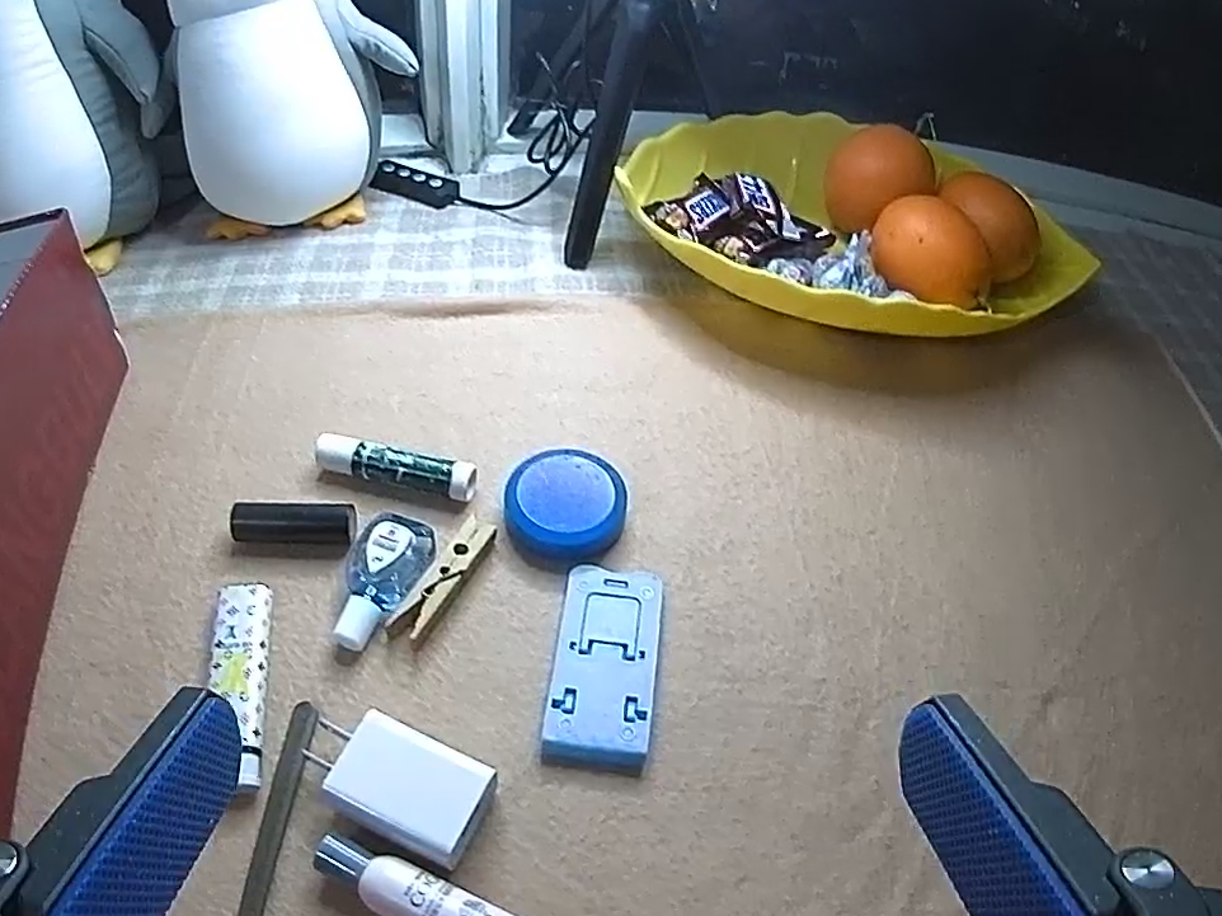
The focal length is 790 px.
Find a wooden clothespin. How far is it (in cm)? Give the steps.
Position in the image: (474, 536)
Opposite edges: (408, 624), (488, 522)
Size in the image = √((488 - 408)² + (624 - 522)²) = 130 px
Actual size ≈ 5.1 cm
Depth = focal length × actual size / size in the image = 790 × 5.1 / 130 = 31.0 cm
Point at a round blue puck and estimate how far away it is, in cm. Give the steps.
Position in the image: (565, 501)
Opposite edges: (504, 505), (626, 505)
Size in the image = 626 - 504 = 122 px
Actual size ≈ 4.9 cm
Depth = focal length × actual size / size in the image = 790 × 4.9 / 122 = 31.7 cm
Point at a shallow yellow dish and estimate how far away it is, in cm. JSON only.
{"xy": [778, 146], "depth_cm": 48.4}
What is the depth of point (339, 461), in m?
0.326
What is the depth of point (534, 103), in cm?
50.4
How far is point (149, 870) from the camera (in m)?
0.078
